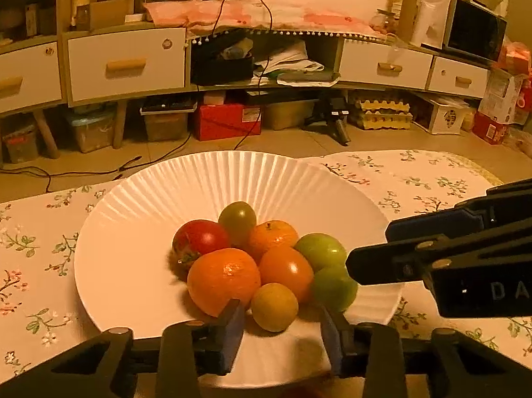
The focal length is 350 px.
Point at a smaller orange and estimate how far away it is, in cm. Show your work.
Position in the image: (274, 236)
Opposite edges: (251, 244), (294, 229)
Apparent size = √((294 - 251)² + (244 - 229)²) = 46 px
Actual size ≈ 3.1 cm
Depth = focal length · actual size / apparent size = 350 · 3.1 / 46 = 23.6 cm
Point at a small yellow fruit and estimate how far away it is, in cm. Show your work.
Position in the image: (274, 306)
Opposite edges: (256, 291), (291, 324)
Apparent size = √((291 - 256)² + (324 - 291)²) = 48 px
Actual size ≈ 2.6 cm
Depth = focal length · actual size / apparent size = 350 · 2.6 / 48 = 19.0 cm
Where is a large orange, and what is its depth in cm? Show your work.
Position in the image: (223, 280)
Opposite edges: (189, 294), (257, 268)
Apparent size = √((257 - 189)² + (294 - 268)²) = 73 px
Actual size ≈ 4.1 cm
Depth = focal length · actual size / apparent size = 350 · 4.1 / 73 = 19.7 cm
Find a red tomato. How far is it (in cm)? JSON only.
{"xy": [200, 238], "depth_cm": 21.7}
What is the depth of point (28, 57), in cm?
73.3
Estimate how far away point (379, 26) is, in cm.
131.0
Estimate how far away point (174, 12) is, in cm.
89.1
